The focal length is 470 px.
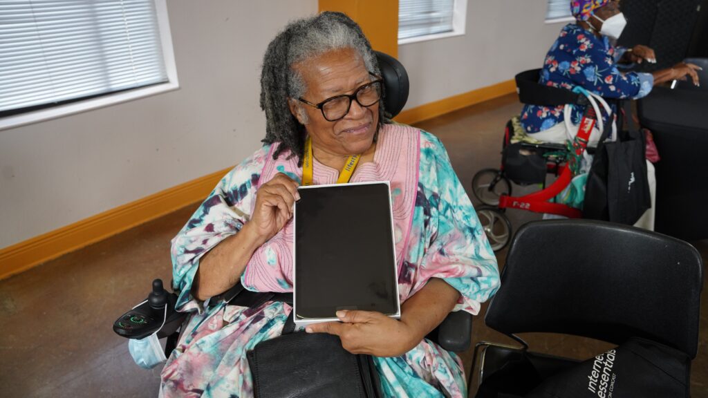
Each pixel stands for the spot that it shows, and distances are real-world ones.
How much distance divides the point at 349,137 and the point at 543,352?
4.67 feet

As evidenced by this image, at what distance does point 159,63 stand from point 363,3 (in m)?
1.53

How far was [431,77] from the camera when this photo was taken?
15.8 ft

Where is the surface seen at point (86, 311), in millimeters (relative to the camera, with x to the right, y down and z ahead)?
(-1303, 548, 2309)

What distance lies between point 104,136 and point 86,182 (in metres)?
0.28

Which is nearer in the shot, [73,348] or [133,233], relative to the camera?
[73,348]

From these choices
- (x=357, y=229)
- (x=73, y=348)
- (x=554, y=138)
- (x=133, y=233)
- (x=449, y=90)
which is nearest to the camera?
(x=357, y=229)

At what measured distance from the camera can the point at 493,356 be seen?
135 cm

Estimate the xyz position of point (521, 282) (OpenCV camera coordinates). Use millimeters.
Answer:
(436, 219, 1232)

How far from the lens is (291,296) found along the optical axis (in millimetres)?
1238

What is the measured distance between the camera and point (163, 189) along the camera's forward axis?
10.2ft

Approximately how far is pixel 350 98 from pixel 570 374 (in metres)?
0.82

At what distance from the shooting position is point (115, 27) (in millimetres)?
2660

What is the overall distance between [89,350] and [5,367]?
326mm

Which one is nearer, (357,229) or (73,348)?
(357,229)

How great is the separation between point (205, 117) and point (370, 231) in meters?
2.36

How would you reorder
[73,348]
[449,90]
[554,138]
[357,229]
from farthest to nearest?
[449,90] → [554,138] → [73,348] → [357,229]

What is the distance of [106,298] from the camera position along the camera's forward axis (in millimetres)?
2391

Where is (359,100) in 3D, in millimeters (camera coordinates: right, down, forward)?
(13, -252, 1209)

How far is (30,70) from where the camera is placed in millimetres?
2438

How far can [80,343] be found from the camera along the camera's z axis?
6.94 feet

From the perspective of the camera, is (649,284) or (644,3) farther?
(644,3)

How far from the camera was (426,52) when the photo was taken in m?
4.63
